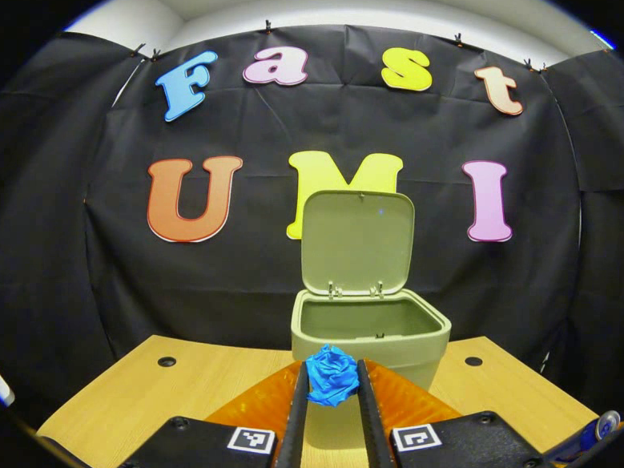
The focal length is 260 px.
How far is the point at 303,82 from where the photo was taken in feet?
2.530

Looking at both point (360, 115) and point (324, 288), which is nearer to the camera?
point (324, 288)

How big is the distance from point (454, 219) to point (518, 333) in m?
0.545

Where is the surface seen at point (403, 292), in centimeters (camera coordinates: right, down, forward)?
(16.0, 11.6, 41.9)

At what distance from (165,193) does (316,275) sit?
0.591 metres

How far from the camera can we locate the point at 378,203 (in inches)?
16.39

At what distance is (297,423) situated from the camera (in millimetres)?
68

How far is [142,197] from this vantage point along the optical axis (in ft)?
2.284

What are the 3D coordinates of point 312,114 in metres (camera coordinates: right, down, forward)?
(-0.009, -0.455, 0.778)

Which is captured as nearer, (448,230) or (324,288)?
(324,288)

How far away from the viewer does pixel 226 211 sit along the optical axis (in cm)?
73.0

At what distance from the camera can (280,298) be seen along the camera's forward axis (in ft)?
2.417

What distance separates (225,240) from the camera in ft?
2.377

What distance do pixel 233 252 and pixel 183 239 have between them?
0.167m

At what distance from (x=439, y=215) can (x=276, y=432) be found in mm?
820

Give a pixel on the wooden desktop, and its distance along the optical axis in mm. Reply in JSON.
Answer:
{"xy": [186, 388], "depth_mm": 440}

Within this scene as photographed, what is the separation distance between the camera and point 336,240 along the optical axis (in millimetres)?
423
